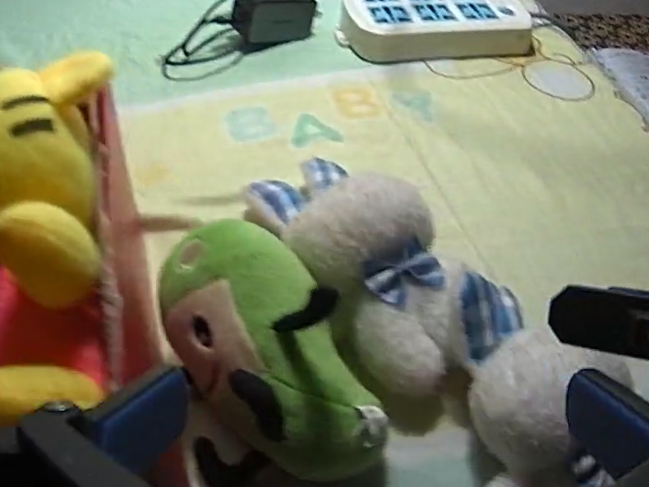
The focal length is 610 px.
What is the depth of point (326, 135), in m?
0.445
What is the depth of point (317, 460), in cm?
24.4
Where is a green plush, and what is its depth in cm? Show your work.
Location: (246, 317)
Edge pixels: (238, 220), (300, 478)
Apparent size = sqrt((300 - 238)**2 + (478 - 220)**2) = 265 px
Actual size ~ 11.9 cm
Depth = focal length * actual size / apparent size = 610 * 11.9 / 265 = 27.4 cm
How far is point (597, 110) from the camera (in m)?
0.500
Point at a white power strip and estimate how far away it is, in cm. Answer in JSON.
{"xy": [388, 20], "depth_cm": 50.4}
